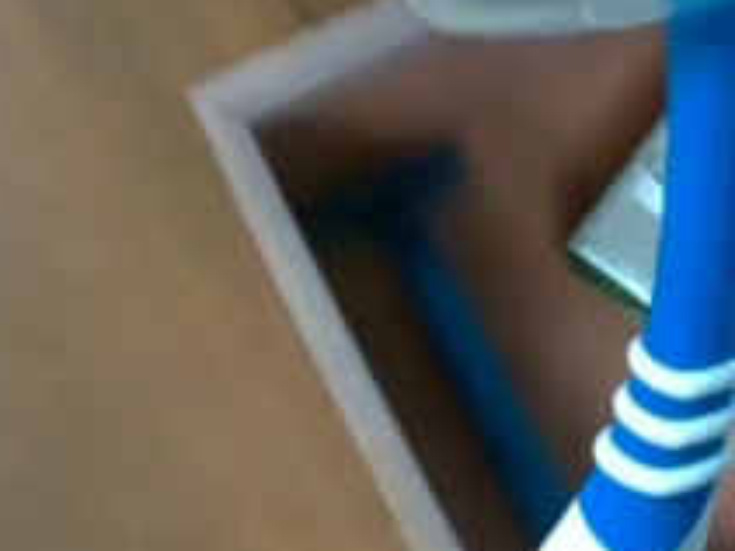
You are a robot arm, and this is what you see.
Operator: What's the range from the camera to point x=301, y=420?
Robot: About 27.0 cm
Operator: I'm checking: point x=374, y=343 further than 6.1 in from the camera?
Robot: Yep
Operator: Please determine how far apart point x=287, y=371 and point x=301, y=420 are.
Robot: About 1.2 cm
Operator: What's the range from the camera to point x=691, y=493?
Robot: About 7.0 cm
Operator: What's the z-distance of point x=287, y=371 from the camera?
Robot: About 27.1 cm
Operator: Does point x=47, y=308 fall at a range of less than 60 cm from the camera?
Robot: Yep
